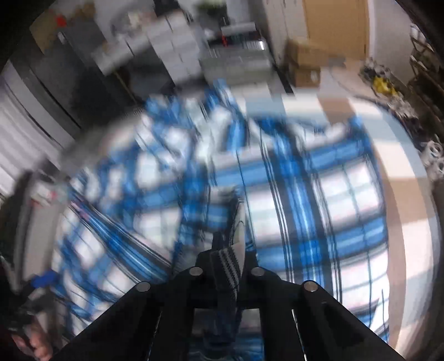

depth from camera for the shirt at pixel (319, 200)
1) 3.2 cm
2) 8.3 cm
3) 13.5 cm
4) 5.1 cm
3
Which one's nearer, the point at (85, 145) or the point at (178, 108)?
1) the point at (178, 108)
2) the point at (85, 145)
1
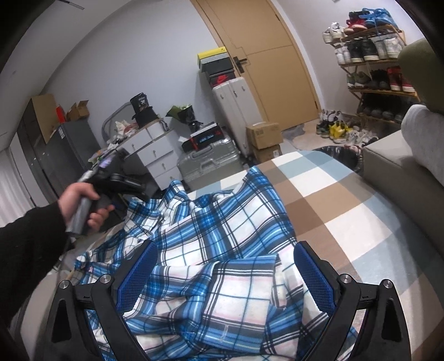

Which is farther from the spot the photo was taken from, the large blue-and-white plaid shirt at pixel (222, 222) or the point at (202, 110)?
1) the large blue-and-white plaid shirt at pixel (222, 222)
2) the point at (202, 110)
2
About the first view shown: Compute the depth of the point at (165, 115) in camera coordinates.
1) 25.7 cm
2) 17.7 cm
1
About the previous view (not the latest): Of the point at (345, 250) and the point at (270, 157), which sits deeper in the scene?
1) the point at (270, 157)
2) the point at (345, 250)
1
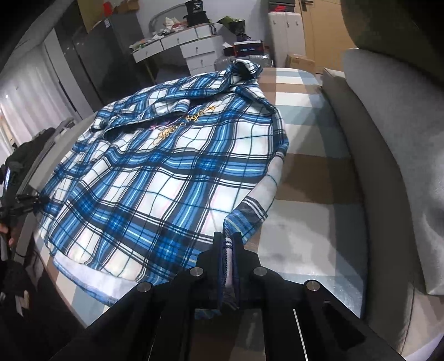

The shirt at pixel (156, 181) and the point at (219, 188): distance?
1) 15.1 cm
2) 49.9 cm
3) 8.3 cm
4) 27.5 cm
3
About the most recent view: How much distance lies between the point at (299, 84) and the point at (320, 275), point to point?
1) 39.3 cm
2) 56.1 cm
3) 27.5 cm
1
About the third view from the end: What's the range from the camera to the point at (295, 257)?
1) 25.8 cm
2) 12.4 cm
2
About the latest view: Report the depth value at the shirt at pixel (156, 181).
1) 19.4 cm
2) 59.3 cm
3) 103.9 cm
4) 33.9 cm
1
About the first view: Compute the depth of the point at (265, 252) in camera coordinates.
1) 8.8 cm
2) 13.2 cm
2
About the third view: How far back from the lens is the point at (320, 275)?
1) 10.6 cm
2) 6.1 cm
1
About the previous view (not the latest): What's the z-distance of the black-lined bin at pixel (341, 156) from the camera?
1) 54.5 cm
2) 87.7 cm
1
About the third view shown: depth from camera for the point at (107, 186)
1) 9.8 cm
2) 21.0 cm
2
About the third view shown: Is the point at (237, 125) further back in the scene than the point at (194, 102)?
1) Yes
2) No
2
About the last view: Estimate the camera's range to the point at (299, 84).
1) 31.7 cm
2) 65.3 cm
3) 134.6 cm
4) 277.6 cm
1
